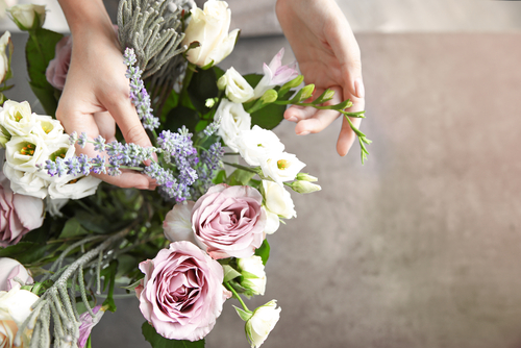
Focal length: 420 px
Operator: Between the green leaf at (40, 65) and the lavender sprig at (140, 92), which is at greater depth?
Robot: It would be the green leaf.
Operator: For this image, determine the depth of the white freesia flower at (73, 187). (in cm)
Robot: The white freesia flower at (73, 187) sits about 31.4 cm away.
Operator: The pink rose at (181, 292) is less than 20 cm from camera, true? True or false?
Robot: false
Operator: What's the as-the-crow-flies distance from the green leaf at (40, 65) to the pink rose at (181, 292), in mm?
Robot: Straight line: 245 mm.
